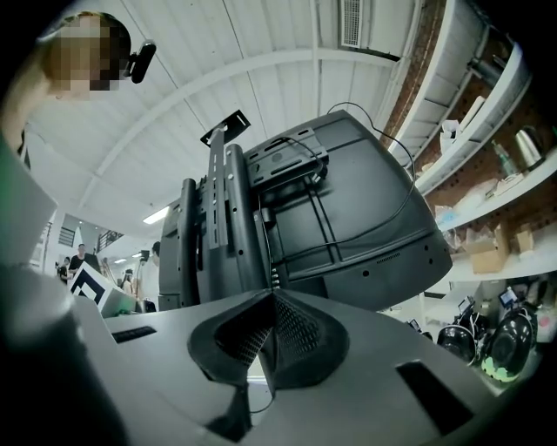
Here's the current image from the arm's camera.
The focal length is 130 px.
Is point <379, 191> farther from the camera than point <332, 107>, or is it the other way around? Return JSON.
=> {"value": "point <332, 107>"}
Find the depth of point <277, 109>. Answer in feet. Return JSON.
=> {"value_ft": 4.3}
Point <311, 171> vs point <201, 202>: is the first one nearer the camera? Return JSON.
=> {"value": true}
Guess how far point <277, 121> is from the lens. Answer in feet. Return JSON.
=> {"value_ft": 4.9}
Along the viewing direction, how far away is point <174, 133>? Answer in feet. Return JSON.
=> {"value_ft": 4.0}
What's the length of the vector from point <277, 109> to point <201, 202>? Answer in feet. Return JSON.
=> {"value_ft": 5.4}
